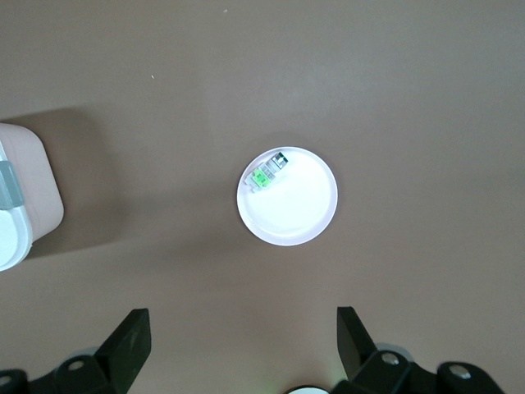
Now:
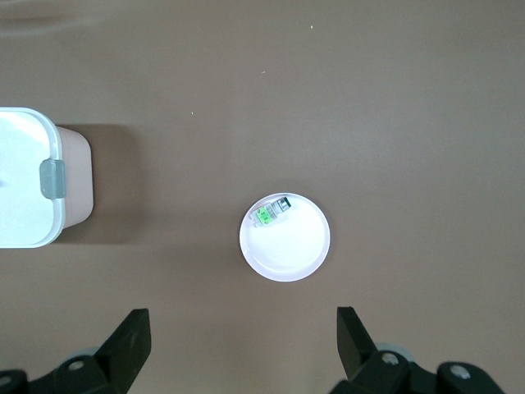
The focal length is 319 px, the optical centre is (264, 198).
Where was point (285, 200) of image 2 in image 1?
[280, 156]
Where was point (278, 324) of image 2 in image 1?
[297, 290]
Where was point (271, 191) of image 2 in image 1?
[263, 149]
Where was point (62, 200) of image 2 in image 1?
[22, 208]
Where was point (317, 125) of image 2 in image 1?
[300, 64]
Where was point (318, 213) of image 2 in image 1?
[319, 162]
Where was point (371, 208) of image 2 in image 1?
[374, 146]
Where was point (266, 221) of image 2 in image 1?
[263, 183]
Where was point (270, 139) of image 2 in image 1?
[249, 90]
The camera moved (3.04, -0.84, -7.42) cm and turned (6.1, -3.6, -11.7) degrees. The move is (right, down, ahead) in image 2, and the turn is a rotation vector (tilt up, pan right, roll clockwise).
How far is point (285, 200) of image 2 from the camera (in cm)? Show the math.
In image 1: (280, 156)
Lens distortion: small
Corrected for the turn = (280, 156) rotated by (-6.1, 3.6, 11.7) degrees = (305, 196)
Parallax in x = 305 − 285 = 20 px
Pixels from centre = 305 − 264 = 41 px
Depth = (focal length × move right − pixels from centre × move ahead) ÷ parallax = (319 × 3.04 − 41 × (-7.42)) ÷ 20 = (969.76 − (-304.22)) ÷ 20 = 1273.98 ÷ 20 = 63.7 cm
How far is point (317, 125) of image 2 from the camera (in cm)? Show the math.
In image 1: (300, 64)
Lens distortion: small
Corrected for the turn = (300, 64) rotated by (-6.1, 3.6, 11.7) degrees = (341, 113)
Parallax in x = 341 − 317 = 24 px
Pixels from centre = 341 − 264 = 77 px
Depth = (focal length × move right − pixels from centre × move ahead) ÷ parallax = (319 × 3.04 − 77 × (-7.42)) ÷ 24 = (969.76 − (-571.34)) ÷ 24 = 1541.1 ÷ 24 = 64.2 cm
